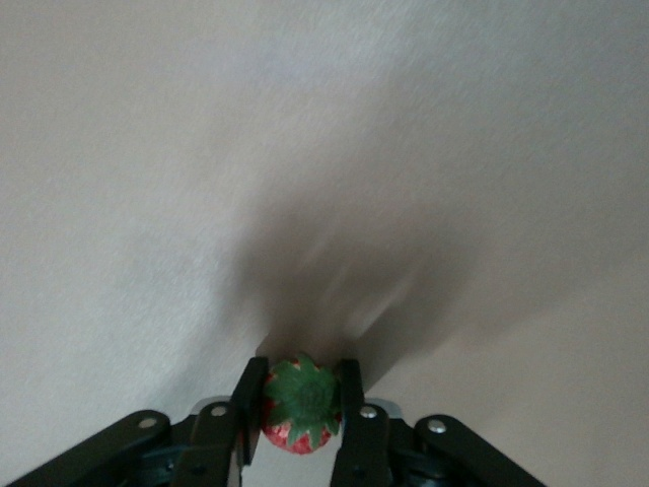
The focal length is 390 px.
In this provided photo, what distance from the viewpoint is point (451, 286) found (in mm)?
143

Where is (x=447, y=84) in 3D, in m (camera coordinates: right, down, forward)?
(0.038, -0.052, 0.124)

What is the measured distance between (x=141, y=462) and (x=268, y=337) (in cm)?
6.1

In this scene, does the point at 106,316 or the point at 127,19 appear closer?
the point at 127,19

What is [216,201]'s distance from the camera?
0.457 ft

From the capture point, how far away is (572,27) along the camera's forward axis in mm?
117

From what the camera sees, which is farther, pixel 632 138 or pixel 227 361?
pixel 227 361

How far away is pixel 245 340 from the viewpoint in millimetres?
155

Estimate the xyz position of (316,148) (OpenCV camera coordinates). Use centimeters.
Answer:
(-0.4, -3.3, 13.2)

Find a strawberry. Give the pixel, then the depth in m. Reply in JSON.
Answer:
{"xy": [301, 404], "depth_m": 0.136}

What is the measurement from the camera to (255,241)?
143 mm

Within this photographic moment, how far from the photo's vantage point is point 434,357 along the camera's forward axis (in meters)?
0.152

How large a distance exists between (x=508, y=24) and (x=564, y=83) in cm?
2.5

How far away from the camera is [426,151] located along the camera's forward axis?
0.427 feet

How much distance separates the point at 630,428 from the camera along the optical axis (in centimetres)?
15.6

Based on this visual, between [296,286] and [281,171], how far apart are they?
0.042 metres

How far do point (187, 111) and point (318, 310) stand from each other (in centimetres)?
8.4

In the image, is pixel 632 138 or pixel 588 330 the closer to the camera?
pixel 632 138
